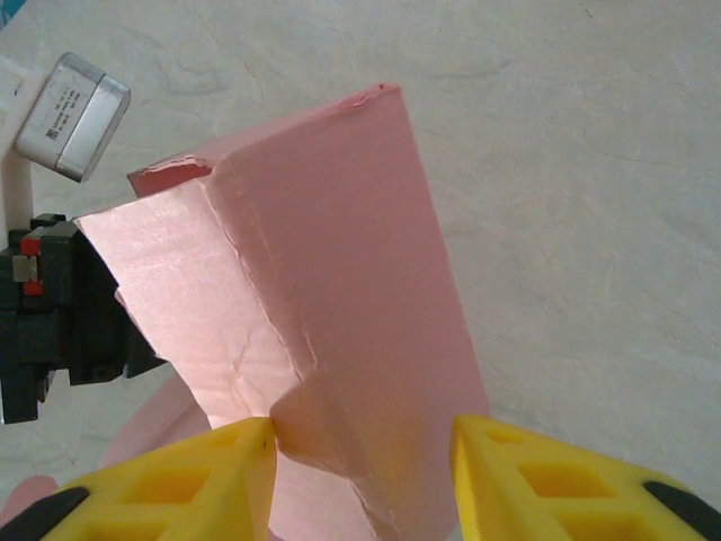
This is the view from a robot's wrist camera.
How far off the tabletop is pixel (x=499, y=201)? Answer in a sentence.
Relative to the tabletop, the height of pixel (x=499, y=201) is 0.000 metres.

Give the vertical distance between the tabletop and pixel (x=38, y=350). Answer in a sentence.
Pixel (x=38, y=350) is 0.172 metres above the tabletop.

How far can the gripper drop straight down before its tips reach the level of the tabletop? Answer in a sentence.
To bring its tips level with the tabletop, the hand must descend 0.199 metres.

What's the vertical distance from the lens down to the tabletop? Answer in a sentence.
The lens's height over the tabletop is 0.295 metres.

